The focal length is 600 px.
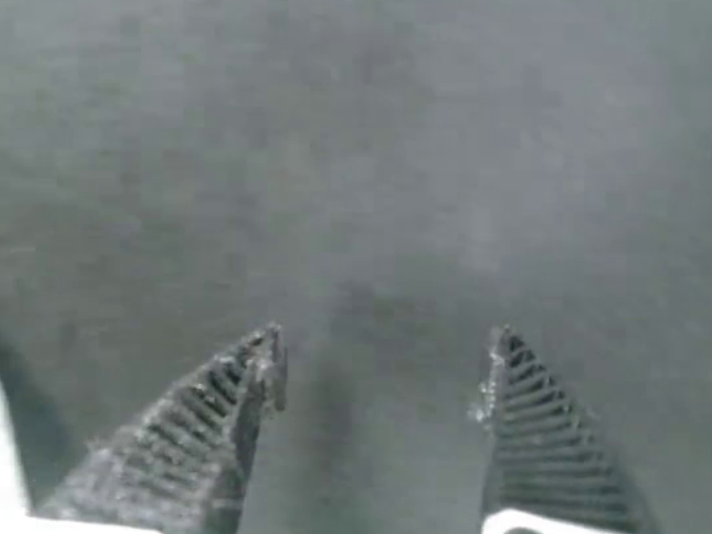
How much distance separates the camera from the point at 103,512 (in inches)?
3.13

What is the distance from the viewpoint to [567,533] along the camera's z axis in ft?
0.249

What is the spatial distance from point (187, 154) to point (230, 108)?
0.015 m

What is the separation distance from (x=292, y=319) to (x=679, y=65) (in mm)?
109

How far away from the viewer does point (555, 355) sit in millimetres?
152

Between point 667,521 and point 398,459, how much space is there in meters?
0.071

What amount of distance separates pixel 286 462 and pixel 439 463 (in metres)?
0.039

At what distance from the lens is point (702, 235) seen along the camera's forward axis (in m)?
0.150

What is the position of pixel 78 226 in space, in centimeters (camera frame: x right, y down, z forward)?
(-6.9, -1.0, 14.5)

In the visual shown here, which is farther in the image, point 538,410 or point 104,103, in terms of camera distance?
point 104,103

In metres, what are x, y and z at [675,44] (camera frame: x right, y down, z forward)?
(0.074, -0.052, 0.144)

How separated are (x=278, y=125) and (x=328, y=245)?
31 mm

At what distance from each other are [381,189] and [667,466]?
101 mm

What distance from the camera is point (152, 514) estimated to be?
0.262 feet

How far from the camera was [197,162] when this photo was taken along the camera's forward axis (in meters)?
0.144

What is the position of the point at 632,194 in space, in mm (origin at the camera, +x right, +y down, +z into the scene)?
(66, -17, 148)

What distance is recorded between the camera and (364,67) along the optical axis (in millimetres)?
142

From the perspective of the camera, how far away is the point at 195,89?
0.463ft

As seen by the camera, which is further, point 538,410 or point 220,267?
point 220,267

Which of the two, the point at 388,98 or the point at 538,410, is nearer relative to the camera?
the point at 538,410

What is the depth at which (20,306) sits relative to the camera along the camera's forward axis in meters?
0.148
